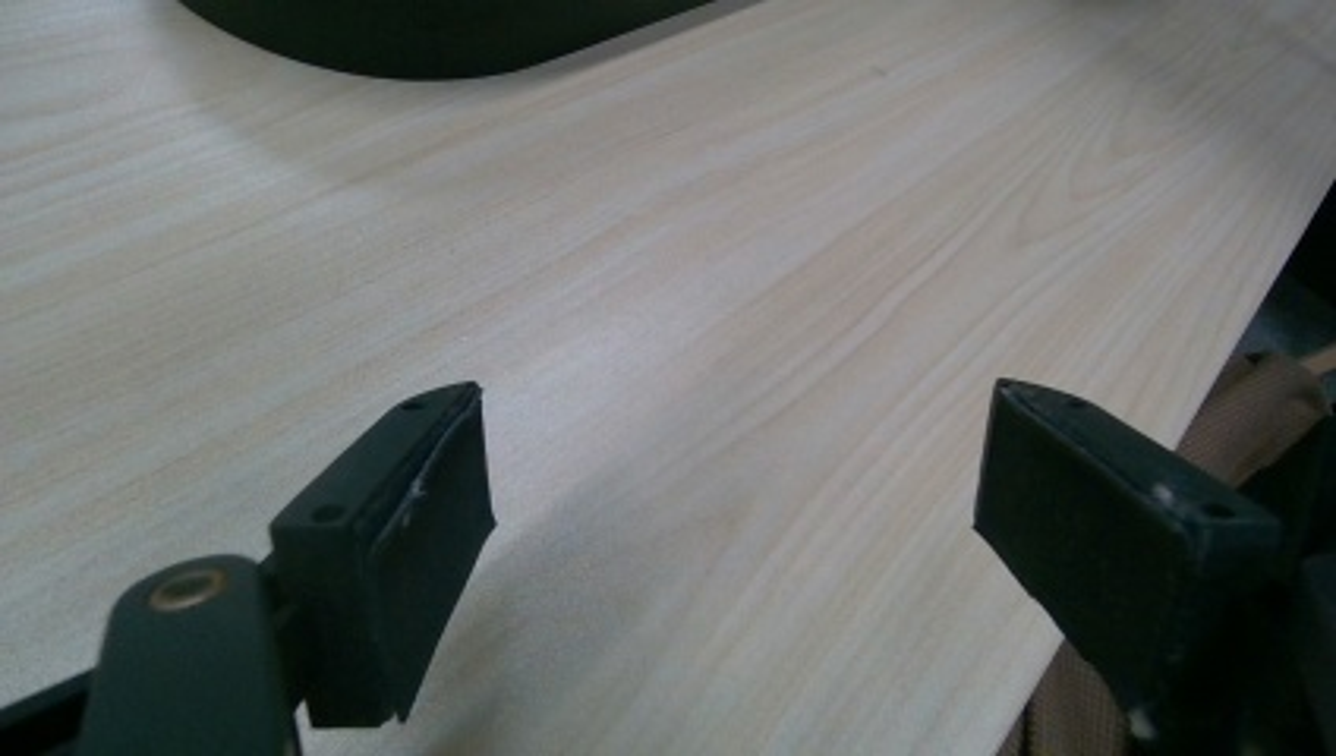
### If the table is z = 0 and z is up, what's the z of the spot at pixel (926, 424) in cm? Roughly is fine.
Its height is 0 centimeters.

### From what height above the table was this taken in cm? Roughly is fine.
It's 14 centimeters up.

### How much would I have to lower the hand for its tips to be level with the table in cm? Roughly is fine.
The drop is 4 centimeters.

